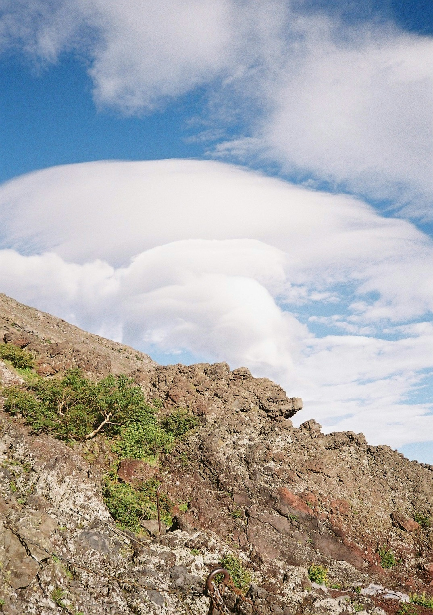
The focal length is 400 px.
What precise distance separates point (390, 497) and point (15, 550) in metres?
17.1

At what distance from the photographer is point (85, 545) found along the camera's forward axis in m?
14.4

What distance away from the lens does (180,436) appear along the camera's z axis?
22609mm

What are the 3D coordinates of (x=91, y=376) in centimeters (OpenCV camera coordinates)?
(-796, 438, 2519)

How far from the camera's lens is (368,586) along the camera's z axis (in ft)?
53.9

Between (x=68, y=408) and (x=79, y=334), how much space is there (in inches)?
657

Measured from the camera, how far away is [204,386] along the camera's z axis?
2566 cm

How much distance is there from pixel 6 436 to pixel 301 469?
14.3 meters

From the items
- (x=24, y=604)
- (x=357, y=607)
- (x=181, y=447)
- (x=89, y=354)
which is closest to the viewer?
(x=24, y=604)

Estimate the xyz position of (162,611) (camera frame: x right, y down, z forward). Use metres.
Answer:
(-1.79, 9.98, 13.04)

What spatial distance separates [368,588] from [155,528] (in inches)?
365

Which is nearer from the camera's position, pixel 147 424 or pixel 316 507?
pixel 316 507

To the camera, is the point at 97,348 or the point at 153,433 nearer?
the point at 153,433

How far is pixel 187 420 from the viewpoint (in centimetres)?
2322

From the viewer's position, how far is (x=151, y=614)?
42.0 ft

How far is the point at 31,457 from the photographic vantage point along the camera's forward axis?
17422mm

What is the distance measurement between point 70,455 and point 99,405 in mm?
3494

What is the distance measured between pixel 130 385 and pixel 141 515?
29.9ft

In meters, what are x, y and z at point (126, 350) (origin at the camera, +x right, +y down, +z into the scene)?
(-8.68, 4.17, 38.12)

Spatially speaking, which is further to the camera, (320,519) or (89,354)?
(89,354)

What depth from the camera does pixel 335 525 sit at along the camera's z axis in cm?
1834

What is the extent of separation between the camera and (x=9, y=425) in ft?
60.3

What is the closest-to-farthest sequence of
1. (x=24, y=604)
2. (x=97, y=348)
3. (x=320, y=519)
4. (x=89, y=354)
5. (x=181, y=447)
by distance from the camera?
1. (x=24, y=604)
2. (x=320, y=519)
3. (x=181, y=447)
4. (x=89, y=354)
5. (x=97, y=348)
